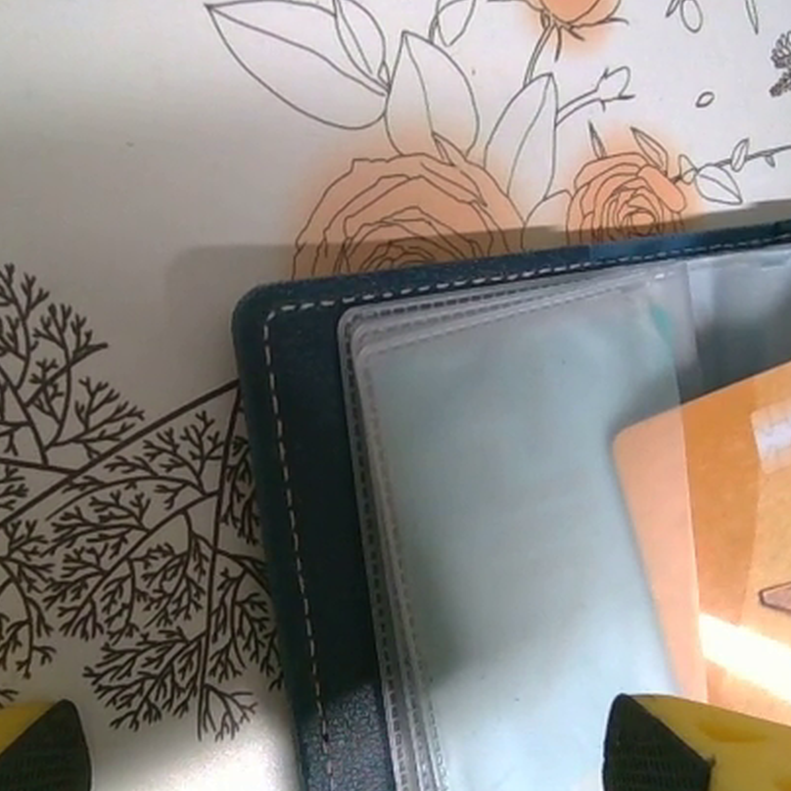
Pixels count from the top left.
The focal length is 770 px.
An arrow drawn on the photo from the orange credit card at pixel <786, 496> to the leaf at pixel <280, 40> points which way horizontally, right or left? left
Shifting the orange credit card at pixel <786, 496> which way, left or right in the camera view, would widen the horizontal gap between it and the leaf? right
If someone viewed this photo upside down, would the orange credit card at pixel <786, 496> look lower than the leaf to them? no
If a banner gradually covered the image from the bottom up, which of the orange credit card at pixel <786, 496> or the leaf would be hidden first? the orange credit card
